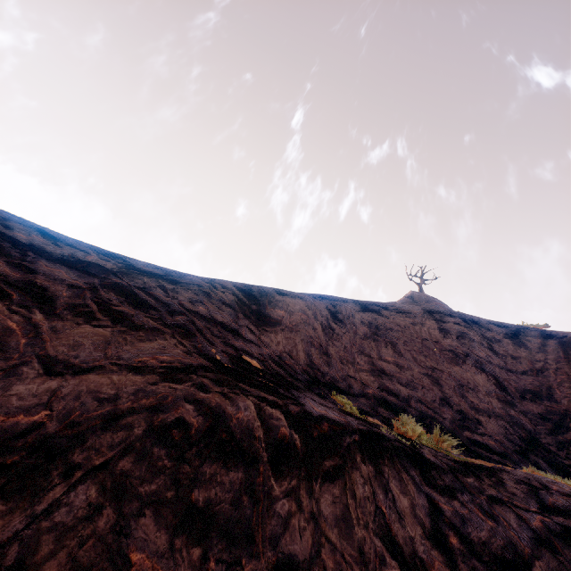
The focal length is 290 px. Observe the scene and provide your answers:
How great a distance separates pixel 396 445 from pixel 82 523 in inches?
141

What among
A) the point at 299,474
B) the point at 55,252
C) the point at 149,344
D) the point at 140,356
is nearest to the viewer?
the point at 299,474

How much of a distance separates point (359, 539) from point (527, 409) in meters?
8.97

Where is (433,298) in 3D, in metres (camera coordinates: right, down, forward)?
(11.58, 1.01, 22.39)

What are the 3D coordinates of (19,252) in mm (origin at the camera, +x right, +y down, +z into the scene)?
(-3757, -472, 4027)

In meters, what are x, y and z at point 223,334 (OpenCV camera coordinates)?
(-1.13, 0.89, 5.20)

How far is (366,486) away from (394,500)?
40 centimetres

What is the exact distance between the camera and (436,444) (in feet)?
18.0

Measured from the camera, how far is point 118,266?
5496mm

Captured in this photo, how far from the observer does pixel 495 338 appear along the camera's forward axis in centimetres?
1112

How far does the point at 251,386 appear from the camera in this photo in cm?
347

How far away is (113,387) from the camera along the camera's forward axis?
2709mm

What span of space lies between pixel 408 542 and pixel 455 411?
5745 mm

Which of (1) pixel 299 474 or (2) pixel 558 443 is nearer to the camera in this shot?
(1) pixel 299 474

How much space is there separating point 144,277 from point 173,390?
3.36 meters

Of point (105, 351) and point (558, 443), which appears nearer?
point (105, 351)

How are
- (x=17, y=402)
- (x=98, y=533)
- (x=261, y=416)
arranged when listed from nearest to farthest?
(x=98, y=533)
(x=17, y=402)
(x=261, y=416)

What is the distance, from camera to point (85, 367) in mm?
2822

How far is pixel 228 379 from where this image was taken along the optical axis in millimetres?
3461

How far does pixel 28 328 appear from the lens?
295cm

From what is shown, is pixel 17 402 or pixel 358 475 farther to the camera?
pixel 358 475

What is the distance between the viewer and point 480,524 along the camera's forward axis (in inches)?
129

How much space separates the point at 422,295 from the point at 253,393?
22.3 m
